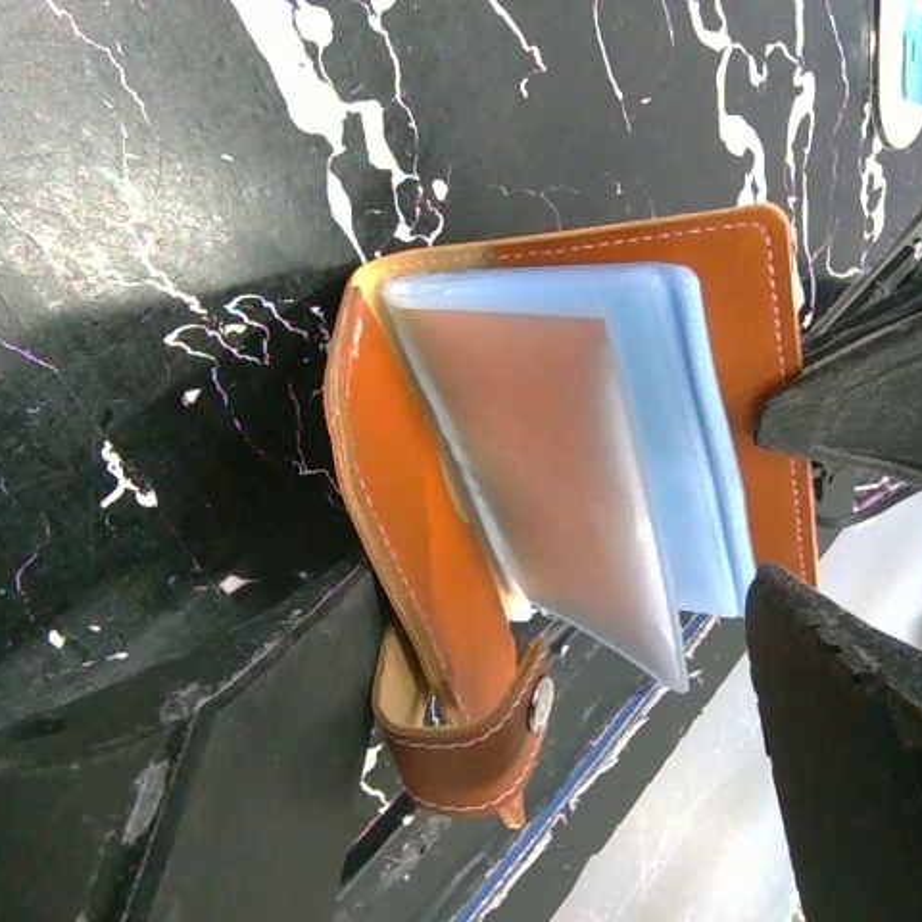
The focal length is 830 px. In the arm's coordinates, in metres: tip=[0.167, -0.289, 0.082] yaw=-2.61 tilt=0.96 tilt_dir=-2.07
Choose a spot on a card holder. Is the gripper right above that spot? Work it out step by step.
Card holder: pixel (461, 686)
Spot straight below the gripper: (453, 519)
Offset right in the image ≈ -0.020 m
Offset up in the image ≈ -0.017 m
Image right, in the arm's axes = (cos(yaw), sin(yaw)) = (cos(-2.61), sin(-2.61)) = (-0.862, -0.507)
Image up, in the arm's axes = (-sin(yaw), cos(yaw)) = (0.507, -0.862)
Move = offset right × image right + offset up × image up = -0.020 × (-0.862, -0.507) + (-0.017) × (0.507, -0.862) = (0.009, 0.025) m
Goal = tip + move = (0.167, -0.289) + (0.009, 0.025) = (0.176, -0.264) m
Distance to move = √(0.009² + 0.025²) = 0.027 m
Lined up (within 0.02 m)? 0.027 ≥ 0.02, so no
